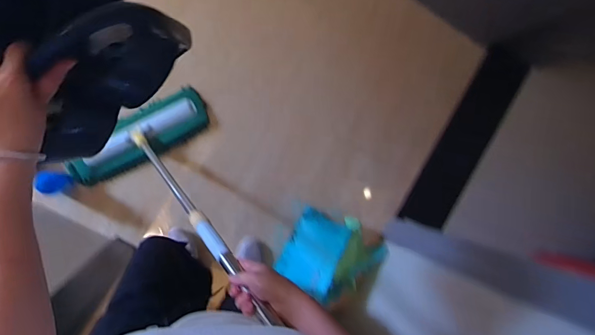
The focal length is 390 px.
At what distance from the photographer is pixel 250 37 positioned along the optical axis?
139.6 centimetres

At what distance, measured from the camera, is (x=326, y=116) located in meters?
1.566

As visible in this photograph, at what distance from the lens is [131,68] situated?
1.379 ft

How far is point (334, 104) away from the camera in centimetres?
157.6

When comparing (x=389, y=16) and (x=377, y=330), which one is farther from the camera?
(x=389, y=16)

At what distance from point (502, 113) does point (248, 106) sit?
101.3 centimetres

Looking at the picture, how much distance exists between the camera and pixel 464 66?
1592 mm

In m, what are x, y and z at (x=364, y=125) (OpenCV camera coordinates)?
(0.260, -0.164, 1.591)

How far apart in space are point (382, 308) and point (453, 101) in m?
0.844

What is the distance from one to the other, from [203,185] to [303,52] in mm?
637

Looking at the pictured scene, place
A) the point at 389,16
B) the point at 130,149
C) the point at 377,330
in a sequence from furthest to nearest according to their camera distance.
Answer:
the point at 389,16 → the point at 130,149 → the point at 377,330

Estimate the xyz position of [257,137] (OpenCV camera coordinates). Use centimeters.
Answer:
(-15.1, -11.1, 146.9)

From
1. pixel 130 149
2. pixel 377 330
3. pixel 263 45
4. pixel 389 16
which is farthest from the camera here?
pixel 389 16

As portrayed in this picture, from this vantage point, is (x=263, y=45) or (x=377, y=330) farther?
(x=263, y=45)

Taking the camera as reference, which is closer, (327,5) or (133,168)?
(133,168)

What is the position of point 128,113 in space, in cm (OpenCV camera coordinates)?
(-55.3, -17.7, 125.2)

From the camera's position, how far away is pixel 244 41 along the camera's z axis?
1.388 meters

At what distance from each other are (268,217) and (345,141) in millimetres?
431

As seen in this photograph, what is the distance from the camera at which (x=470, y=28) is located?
1566mm

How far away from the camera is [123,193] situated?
129.7 cm

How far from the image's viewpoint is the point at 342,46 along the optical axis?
5.220ft

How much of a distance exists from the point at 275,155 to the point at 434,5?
839 millimetres

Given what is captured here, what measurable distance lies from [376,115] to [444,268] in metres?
0.653
